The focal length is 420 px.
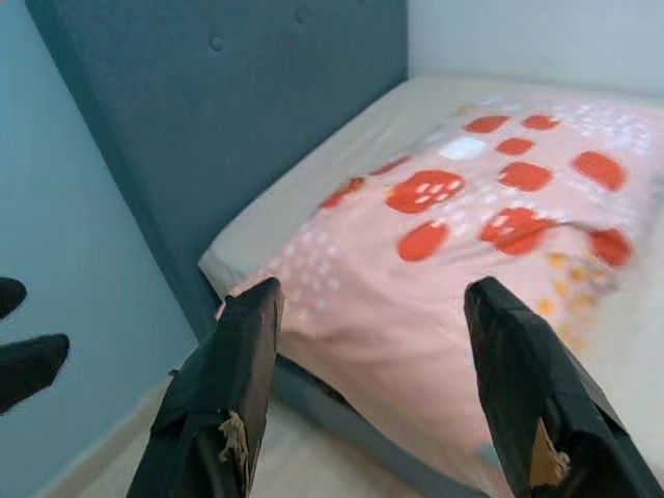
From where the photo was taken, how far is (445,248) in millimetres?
422

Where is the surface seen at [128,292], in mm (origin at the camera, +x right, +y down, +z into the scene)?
(-397, 96, 804)

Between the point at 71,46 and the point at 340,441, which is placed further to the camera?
the point at 340,441

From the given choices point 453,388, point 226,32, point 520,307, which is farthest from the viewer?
point 226,32

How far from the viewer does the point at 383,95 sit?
110.9cm

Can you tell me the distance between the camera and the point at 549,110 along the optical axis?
0.593 meters

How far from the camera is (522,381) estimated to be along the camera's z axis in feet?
0.239

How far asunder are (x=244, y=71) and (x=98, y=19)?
0.247 meters

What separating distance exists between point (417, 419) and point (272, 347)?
0.358 metres

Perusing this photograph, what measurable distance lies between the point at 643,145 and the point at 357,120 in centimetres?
61.3

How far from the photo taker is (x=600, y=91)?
0.933 m

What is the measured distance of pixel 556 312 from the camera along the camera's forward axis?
1.221 ft

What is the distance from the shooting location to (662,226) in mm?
586

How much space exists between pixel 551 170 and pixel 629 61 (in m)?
0.630

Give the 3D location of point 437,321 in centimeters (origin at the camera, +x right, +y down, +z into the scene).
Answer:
(9.5, 7.2, 38.2)

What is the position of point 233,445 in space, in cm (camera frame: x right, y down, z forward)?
(-1.6, 3.2, 6.5)

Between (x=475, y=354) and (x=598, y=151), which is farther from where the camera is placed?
(x=598, y=151)

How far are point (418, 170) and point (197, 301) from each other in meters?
0.547

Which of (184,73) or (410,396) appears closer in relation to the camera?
(410,396)

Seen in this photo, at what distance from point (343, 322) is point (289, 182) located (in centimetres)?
48.4

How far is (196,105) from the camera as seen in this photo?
0.680 meters

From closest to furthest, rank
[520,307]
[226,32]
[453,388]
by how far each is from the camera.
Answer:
1. [520,307]
2. [453,388]
3. [226,32]

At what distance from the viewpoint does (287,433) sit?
0.897 meters
